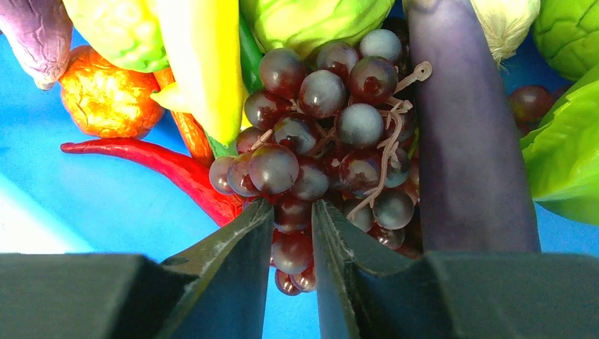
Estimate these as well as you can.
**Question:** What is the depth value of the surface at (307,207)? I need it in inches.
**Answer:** 5.5 inches.

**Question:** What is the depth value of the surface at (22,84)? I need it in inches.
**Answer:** 9.0 inches.

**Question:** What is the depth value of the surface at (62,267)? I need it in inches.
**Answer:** 1.3 inches.

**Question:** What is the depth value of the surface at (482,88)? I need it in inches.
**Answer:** 5.0 inches.

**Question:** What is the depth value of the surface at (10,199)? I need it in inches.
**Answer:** 7.9 inches.

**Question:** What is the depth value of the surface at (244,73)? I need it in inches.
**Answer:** 6.0 inches.

